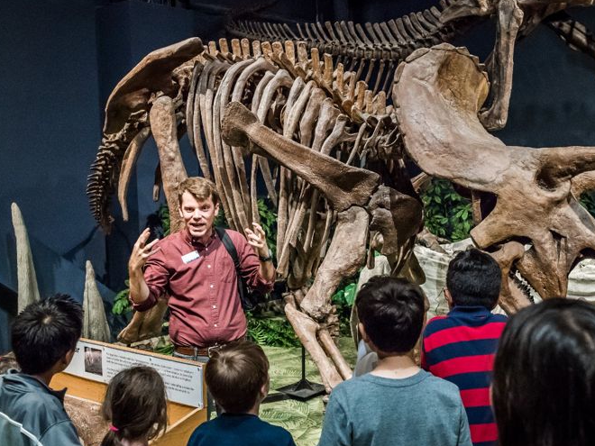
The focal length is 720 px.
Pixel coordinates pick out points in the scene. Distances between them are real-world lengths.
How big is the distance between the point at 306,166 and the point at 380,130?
1.84 ft

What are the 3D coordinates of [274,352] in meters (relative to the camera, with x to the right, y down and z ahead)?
(-0.24, 1.39, 7.83)

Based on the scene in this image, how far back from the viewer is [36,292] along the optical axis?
25.1 feet

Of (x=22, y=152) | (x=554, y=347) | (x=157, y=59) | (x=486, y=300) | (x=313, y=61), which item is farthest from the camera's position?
(x=22, y=152)

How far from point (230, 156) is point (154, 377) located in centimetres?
313

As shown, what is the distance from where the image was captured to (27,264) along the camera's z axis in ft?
24.9

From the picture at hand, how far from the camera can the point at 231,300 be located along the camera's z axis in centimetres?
437

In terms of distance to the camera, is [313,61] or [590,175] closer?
[590,175]

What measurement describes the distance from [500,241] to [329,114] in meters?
1.92

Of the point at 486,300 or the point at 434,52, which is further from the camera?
the point at 434,52

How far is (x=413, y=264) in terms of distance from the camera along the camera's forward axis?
483 cm

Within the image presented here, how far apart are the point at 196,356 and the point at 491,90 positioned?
8.79ft

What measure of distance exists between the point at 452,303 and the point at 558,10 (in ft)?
14.2

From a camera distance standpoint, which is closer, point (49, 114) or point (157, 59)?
point (157, 59)

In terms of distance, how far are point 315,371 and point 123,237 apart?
327 centimetres

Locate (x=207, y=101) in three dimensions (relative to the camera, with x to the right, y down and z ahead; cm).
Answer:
(-67, -92, 546)

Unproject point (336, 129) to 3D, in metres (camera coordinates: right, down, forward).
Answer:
(0.25, -0.59, 4.54)

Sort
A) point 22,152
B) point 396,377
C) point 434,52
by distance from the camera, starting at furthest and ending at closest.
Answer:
point 22,152, point 434,52, point 396,377

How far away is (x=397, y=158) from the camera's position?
4.20 m

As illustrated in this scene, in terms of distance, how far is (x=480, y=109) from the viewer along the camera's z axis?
4487 millimetres

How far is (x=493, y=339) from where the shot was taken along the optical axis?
8.10 feet

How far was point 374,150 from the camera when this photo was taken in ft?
14.3

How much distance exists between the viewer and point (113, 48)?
8.53 metres
